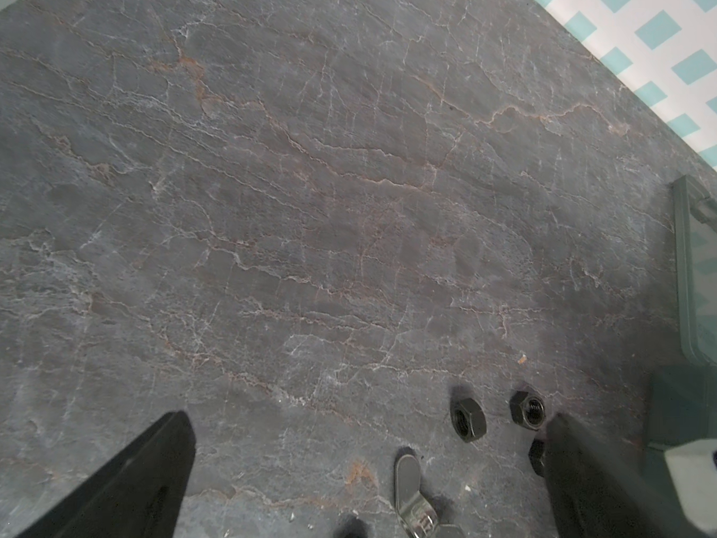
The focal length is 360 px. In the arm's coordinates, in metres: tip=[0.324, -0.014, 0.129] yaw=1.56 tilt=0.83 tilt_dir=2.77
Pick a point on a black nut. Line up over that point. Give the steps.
Black nut: pixel (468, 416)
Where the gripper would land: (282, 392)
Error right in the image ≈ 0.110 m
Error up in the image ≈ -0.016 m
Image right, in the arm's axes = (cos(yaw), sin(yaw)) = (cos(1.56), sin(1.56)) = (0.011, 1.000)
Image up, in the arm's axes = (-sin(yaw), cos(yaw)) = (-1.000, 0.011)
Move = error right × image right + error up × image up = 0.110 × (0.011, 1.000) + (-0.016) × (-1.000, 0.011) = (0.017, 0.110) m
Goal = tip + move = (0.324, -0.014) + (0.017, 0.110) = (0.341, 0.096) m
Distance to move = √(0.017² + 0.110²) = 0.111 m
Lined up before the move (within 0.02 m)? 0.111 ≥ 0.02, so no
